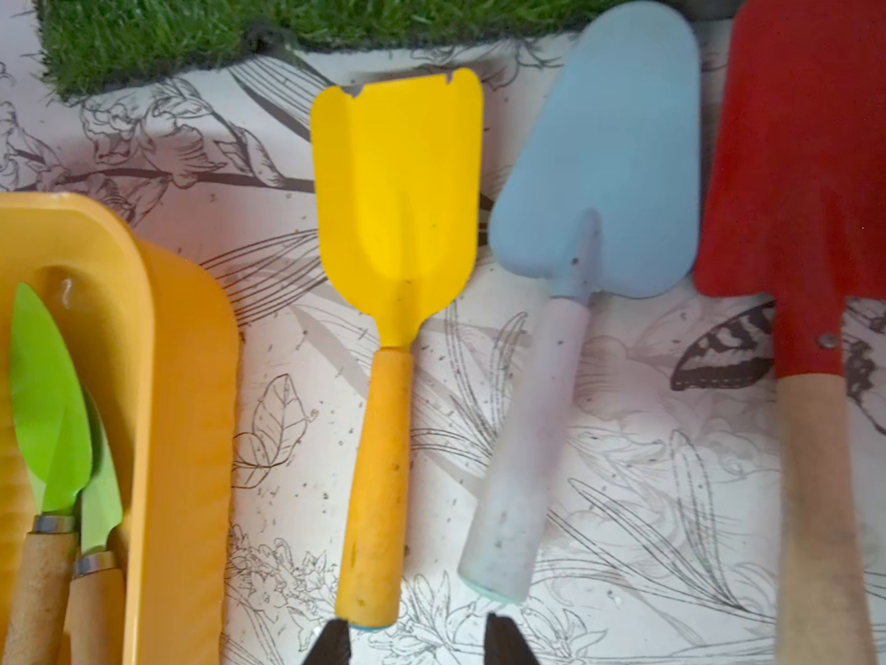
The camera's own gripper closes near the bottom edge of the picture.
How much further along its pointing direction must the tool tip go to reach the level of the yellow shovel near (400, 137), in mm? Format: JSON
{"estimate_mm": 142}

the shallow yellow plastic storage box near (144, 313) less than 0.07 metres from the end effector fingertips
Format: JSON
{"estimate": false}

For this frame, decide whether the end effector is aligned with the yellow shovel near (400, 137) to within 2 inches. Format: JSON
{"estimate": false}

